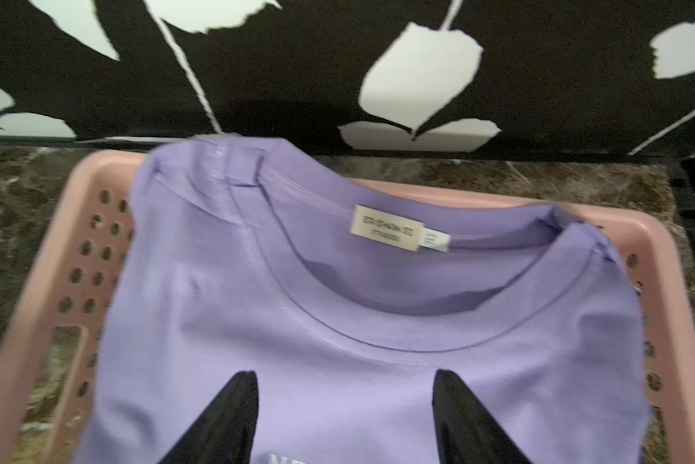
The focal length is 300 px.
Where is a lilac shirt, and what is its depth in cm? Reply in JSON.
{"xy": [252, 286], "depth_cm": 16.2}
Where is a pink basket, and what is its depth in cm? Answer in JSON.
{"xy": [68, 288], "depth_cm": 16.0}
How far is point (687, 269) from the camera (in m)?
0.240
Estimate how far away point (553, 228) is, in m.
0.170
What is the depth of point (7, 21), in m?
0.176
